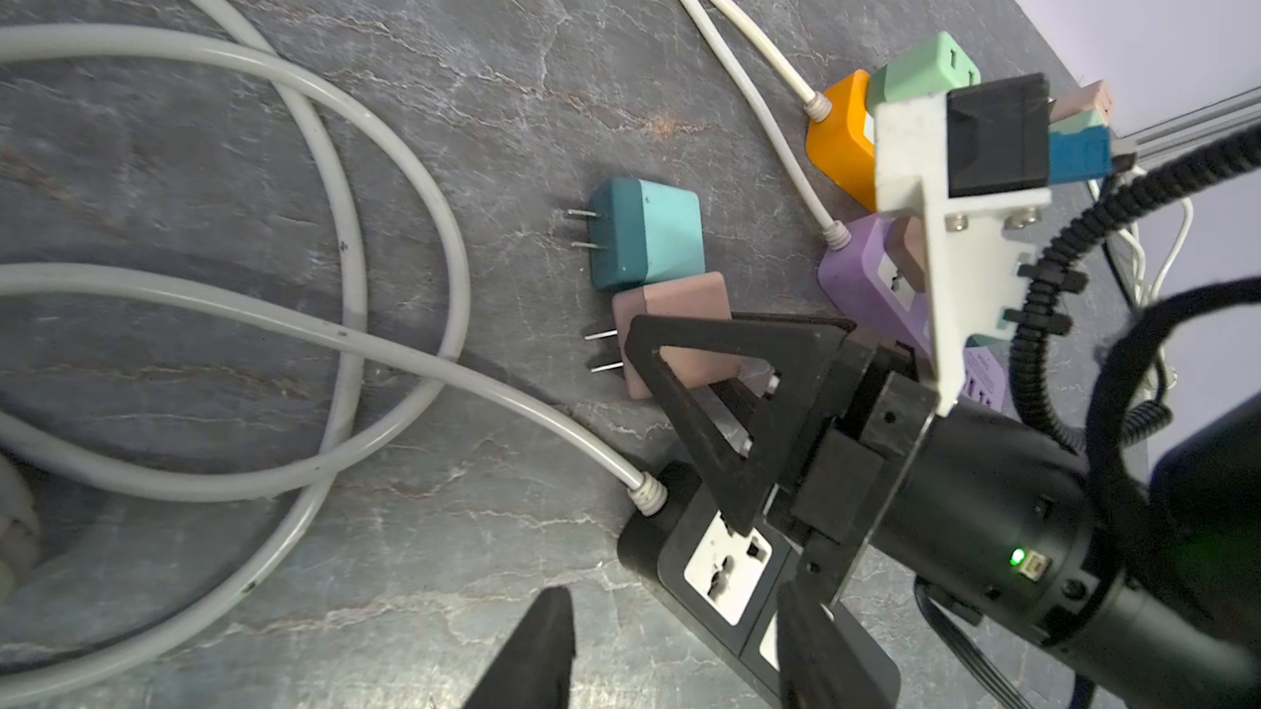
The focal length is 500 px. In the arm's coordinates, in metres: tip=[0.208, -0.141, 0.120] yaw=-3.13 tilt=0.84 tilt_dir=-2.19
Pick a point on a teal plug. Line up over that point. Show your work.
Teal plug: at (645, 245)
Where the gripper would land: (497, 528)
Gap right in the image ~ 0.046 m
Gap up in the image ~ 0.102 m
Image right, in the arm's axes = (cos(yaw), sin(yaw)) = (cos(-3.13), sin(-3.13)) = (-1.000, -0.012)
Image up, in the arm's axes = (-sin(yaw), cos(yaw)) = (0.012, -1.000)
Move = gap right * image right + gap up * image up = 0.046 * (-1.000, -0.012) + 0.102 * (0.012, -1.000) = (-0.045, -0.103) m
New position = tip + move = (0.208, -0.141) + (-0.045, -0.103) = (0.163, -0.244) m
Length of the move = sqrt((-0.045)**2 + (-0.103)**2) = 0.112 m
Already lined up (within 0.02 m)? 0.112 >= 0.02, so no
